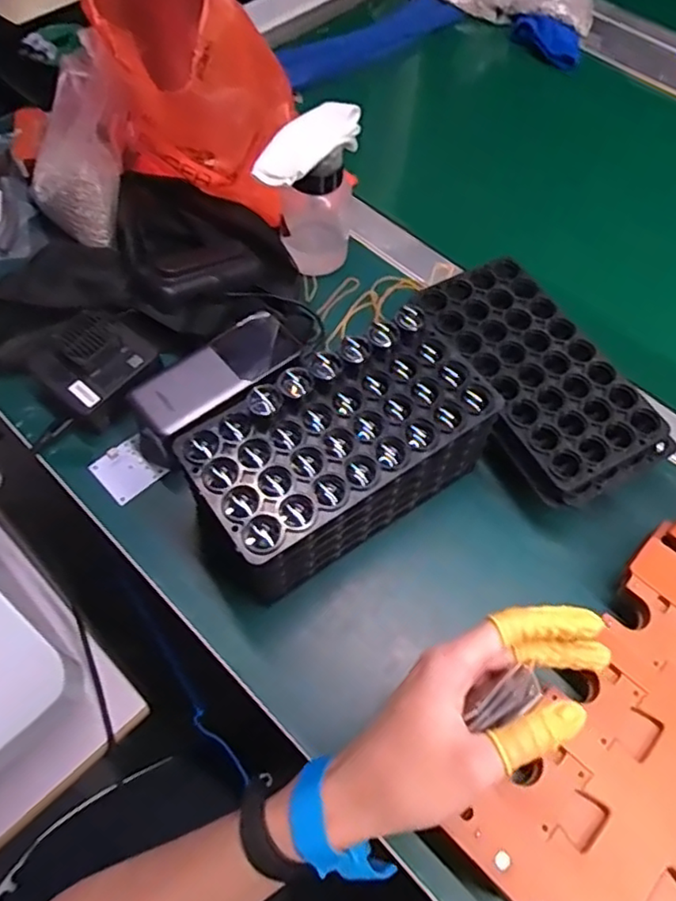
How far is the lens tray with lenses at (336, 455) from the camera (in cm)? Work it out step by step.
Edge pixels: (203, 547), (470, 367)
Physical size ≈ 22.5 cm
Size in the image = sqrt((470 - 203)^2 + (547 - 367)^2) = 322 px
Focal length ≈ 630 px
Depth = focal length * physical size / size in the image = 630 * 22.5 / 322 = 44.0 cm
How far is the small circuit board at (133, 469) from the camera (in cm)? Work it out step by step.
Edge pixels: (91, 473), (139, 434)
Physical size ≈ 4.8 cm
Size in the image = sqrt((139 - 91)^2 + (473 - 434)^2) = 62 px
Depth = focal length * physical size / size in the image = 630 * 4.8 / 62 = 48.8 cm
